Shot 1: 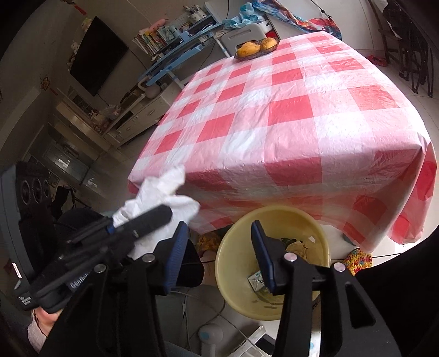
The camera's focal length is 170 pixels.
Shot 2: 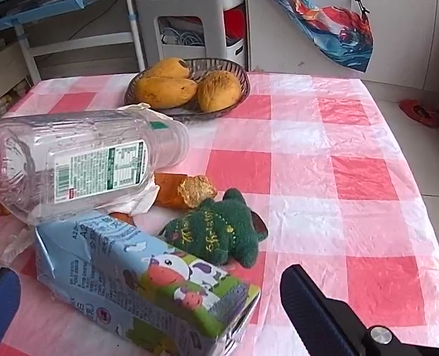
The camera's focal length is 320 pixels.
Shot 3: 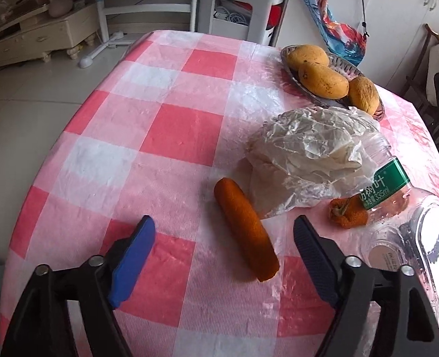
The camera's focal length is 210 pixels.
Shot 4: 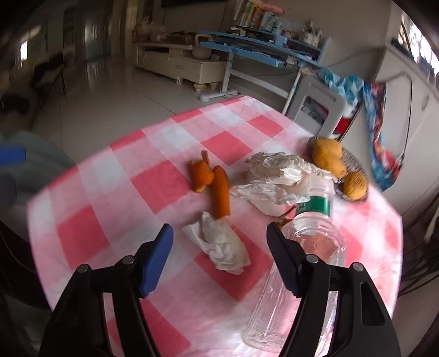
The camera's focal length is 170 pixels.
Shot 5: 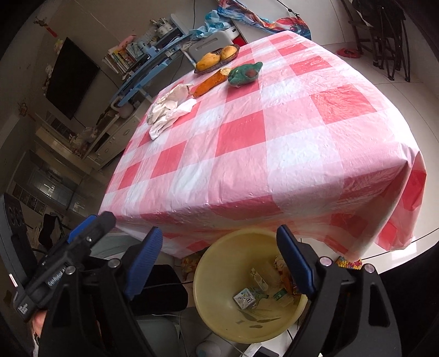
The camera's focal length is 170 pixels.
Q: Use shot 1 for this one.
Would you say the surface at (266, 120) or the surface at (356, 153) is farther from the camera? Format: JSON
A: {"answer": "surface at (266, 120)"}
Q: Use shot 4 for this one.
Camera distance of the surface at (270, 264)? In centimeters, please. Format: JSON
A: {"answer_cm": 14}
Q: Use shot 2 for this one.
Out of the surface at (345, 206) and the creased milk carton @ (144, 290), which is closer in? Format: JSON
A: {"answer": "creased milk carton @ (144, 290)"}
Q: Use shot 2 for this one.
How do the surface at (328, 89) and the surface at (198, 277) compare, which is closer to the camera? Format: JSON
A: {"answer": "surface at (198, 277)"}
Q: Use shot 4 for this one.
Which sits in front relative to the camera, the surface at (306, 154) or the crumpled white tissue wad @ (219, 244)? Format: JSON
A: {"answer": "crumpled white tissue wad @ (219, 244)"}
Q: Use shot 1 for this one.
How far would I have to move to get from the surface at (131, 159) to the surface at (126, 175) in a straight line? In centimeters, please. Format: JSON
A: {"answer_cm": 23}
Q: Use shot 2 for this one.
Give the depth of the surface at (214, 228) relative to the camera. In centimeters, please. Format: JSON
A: {"answer_cm": 19}
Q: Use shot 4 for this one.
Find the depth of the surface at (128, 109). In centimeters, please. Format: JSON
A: {"answer_cm": 105}
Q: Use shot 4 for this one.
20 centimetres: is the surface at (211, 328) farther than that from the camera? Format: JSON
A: {"answer": false}
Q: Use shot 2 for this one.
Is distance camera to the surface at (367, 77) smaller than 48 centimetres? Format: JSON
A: {"answer": false}
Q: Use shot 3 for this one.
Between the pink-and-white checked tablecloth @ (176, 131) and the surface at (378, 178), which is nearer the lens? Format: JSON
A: {"answer": "surface at (378, 178)"}
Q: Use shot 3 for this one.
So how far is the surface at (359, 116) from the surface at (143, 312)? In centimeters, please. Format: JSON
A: {"answer_cm": 18}
